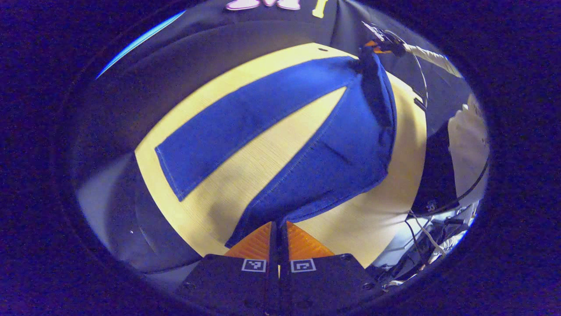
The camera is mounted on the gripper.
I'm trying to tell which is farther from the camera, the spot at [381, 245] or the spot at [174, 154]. That would be the spot at [174, 154].
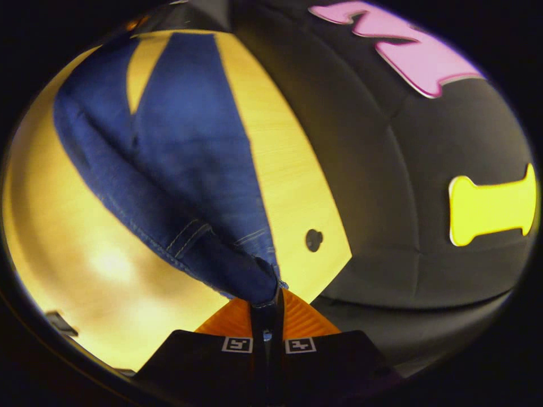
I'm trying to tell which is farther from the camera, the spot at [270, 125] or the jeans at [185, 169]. That would be the spot at [270, 125].
